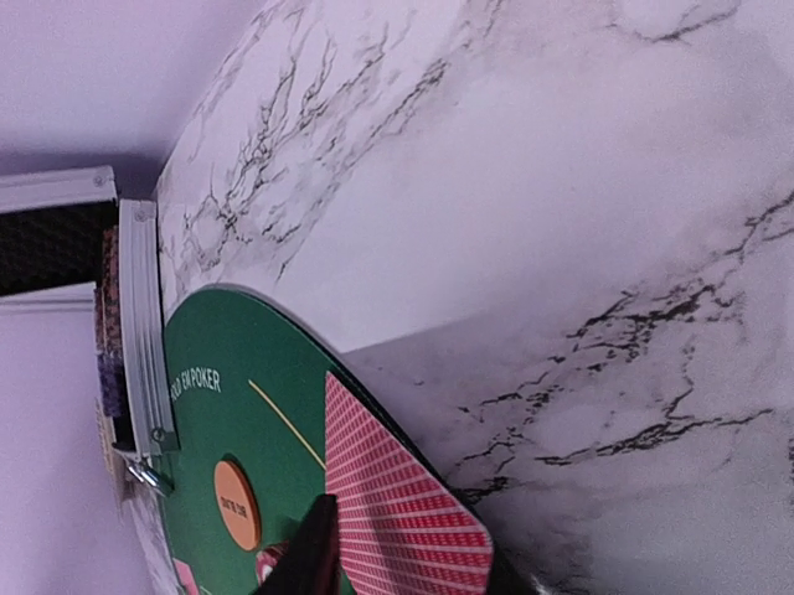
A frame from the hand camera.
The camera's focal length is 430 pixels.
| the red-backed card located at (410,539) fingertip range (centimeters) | 1.3 |
